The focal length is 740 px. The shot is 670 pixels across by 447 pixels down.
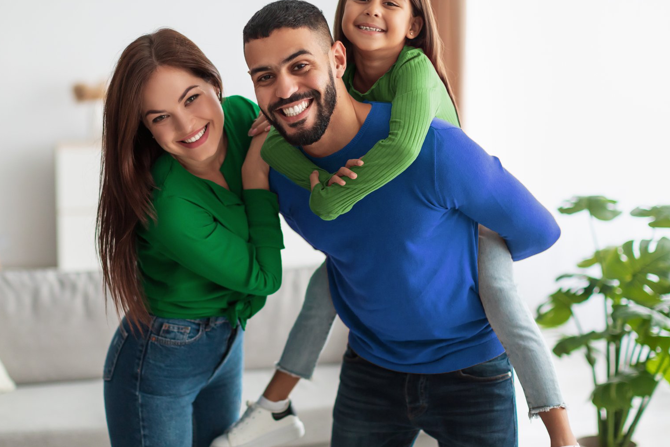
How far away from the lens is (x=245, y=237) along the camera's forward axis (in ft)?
4.80

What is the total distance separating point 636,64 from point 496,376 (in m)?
2.96

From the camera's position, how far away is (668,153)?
3735 millimetres

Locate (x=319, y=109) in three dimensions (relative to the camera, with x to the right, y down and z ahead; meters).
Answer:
(-0.03, -0.20, 1.31)

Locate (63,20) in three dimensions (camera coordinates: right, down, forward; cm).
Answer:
(-232, -173, 620)

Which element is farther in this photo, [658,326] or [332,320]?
[658,326]

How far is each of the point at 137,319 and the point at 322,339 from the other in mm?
401

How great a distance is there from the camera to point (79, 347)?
2662 millimetres

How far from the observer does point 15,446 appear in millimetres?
2216

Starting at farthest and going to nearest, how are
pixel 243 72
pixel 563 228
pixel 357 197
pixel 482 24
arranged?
1. pixel 243 72
2. pixel 482 24
3. pixel 563 228
4. pixel 357 197

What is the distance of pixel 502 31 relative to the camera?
5.14 m

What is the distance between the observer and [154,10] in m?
6.37

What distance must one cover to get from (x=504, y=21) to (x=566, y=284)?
1825mm

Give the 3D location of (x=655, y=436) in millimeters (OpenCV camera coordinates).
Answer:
(1375, 913, 3226)

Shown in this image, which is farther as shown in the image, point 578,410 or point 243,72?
point 243,72

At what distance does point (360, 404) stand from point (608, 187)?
3.04 m

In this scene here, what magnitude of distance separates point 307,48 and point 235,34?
547 centimetres

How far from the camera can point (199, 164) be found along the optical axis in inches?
56.7

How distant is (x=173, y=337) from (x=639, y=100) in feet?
10.5

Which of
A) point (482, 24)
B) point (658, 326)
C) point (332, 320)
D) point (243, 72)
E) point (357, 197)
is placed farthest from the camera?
point (243, 72)

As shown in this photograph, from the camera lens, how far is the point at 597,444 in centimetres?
253

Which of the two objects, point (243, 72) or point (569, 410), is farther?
point (243, 72)

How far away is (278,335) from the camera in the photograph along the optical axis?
281 centimetres
